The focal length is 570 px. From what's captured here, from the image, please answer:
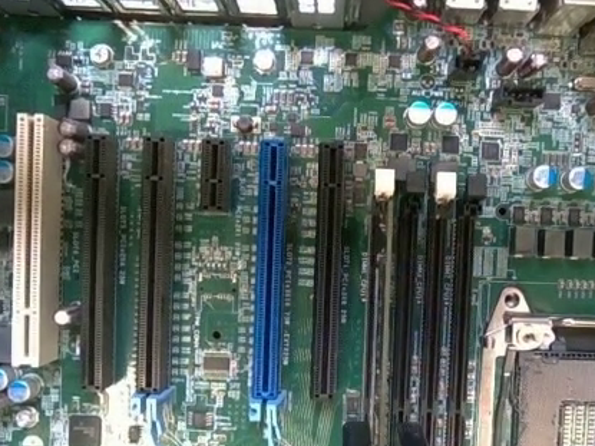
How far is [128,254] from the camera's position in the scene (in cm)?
20.9

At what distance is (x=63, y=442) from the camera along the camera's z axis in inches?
8.18

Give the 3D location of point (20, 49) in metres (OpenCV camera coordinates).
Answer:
(-0.099, -0.062, 0.215)

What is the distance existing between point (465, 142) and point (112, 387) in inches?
6.18

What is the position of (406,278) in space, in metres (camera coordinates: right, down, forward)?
(0.039, 0.020, 0.201)

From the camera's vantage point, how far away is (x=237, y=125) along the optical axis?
0.21 meters

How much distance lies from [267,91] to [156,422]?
0.404 feet

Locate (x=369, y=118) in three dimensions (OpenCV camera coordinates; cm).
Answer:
(2.6, -3.8, 20.6)

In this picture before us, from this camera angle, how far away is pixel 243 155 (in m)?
0.21

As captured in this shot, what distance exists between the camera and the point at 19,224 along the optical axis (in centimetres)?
19.7

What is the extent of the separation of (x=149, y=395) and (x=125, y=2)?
0.14m

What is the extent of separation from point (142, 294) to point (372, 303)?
3.20 inches

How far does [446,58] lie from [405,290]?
0.280 ft

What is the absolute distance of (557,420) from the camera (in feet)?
0.64

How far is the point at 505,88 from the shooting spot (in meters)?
0.20

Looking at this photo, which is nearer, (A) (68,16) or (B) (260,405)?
(B) (260,405)

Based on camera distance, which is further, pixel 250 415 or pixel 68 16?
pixel 68 16

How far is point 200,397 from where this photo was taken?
0.675 ft

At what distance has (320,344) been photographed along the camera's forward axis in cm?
20.0

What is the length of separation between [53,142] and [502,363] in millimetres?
177
